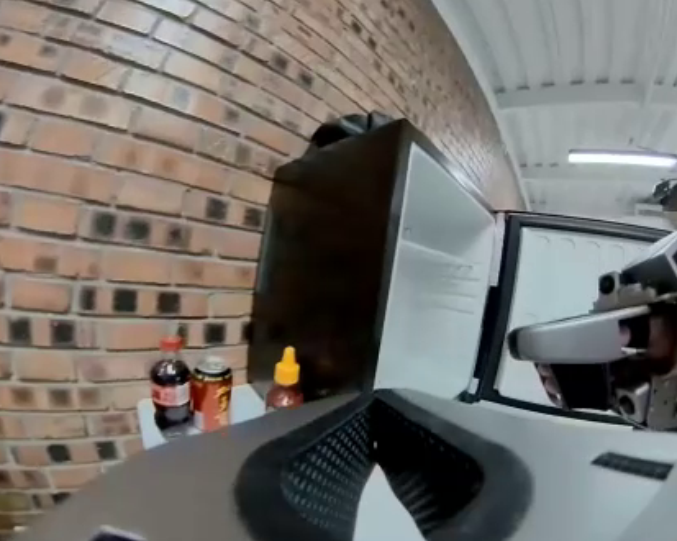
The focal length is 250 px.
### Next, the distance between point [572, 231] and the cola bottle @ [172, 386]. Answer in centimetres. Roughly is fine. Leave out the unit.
78

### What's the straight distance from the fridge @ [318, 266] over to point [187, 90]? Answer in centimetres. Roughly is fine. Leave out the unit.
40

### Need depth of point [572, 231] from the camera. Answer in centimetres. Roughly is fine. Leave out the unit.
39

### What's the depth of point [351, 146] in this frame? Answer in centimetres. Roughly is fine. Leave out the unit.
33

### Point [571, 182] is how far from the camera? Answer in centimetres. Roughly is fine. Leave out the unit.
247

